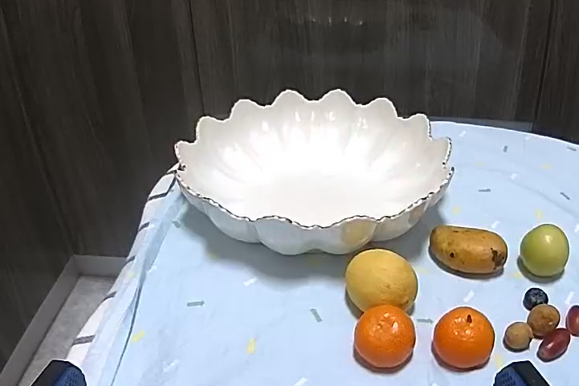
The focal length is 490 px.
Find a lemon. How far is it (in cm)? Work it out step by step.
Location: (377, 278)
Edge pixels: (345, 280), (417, 278)
Apparent size = √((417 − 345)² + (280 − 278)²) = 72 px
Real size ≈ 5.6 cm
Distance from the camera = focal length × real size / apparent size = 490 × 5.6 / 72 = 38.1 cm
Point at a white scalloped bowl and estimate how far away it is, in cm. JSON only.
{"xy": [328, 173], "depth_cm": 56.7}
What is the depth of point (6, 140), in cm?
82.4
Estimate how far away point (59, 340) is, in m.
0.987
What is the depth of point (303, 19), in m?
0.729
